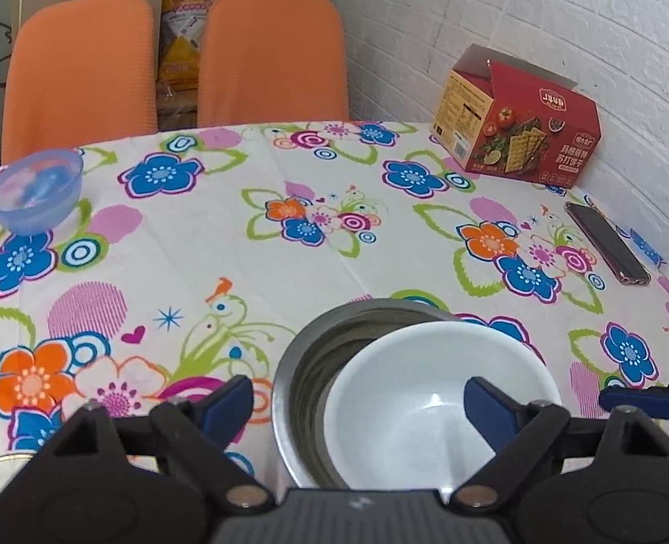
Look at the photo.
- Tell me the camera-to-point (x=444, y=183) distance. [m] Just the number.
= 0.456
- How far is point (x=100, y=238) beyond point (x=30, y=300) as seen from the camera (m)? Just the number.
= 0.058
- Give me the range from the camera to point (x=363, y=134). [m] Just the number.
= 0.512
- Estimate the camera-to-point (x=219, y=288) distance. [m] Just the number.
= 0.274
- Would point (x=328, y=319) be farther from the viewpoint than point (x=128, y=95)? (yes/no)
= No
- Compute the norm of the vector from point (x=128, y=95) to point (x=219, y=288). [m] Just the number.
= 0.638
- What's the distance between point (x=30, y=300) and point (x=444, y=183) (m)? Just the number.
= 0.447
